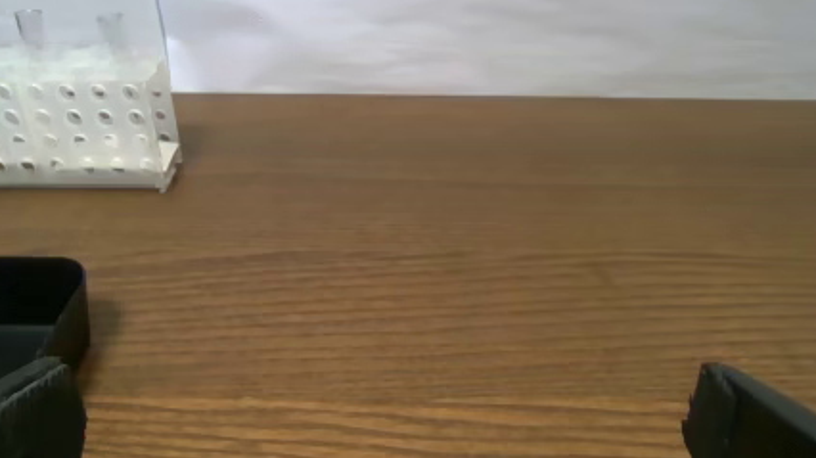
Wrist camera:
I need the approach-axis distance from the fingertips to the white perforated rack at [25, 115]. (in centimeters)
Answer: 31.6 centimeters
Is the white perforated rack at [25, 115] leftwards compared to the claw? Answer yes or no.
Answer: Yes
